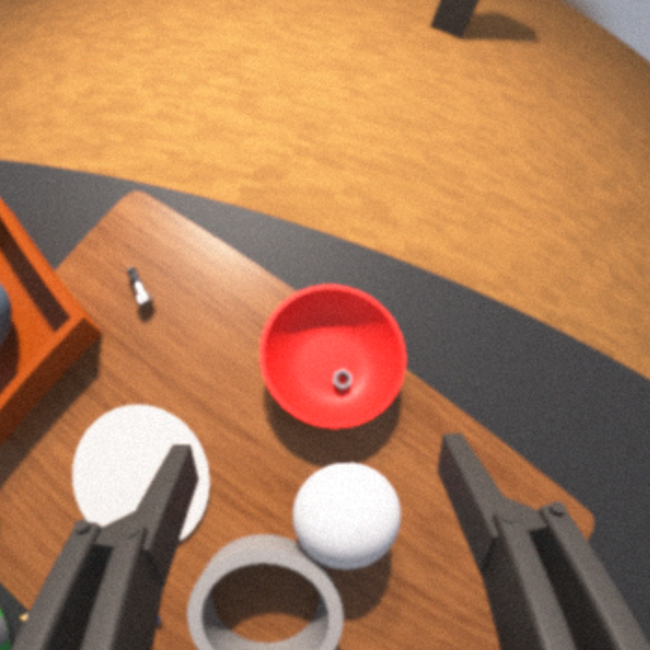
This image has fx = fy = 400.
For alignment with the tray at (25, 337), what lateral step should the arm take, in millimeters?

Just about 234 mm to the left.

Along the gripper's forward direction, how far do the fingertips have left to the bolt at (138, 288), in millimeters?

Approx. 174 mm.

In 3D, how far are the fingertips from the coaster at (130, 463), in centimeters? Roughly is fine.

About 18 cm straight-line.

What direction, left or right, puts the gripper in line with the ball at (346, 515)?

Easy: right.

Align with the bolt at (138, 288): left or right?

left

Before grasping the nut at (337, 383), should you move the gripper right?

Yes.

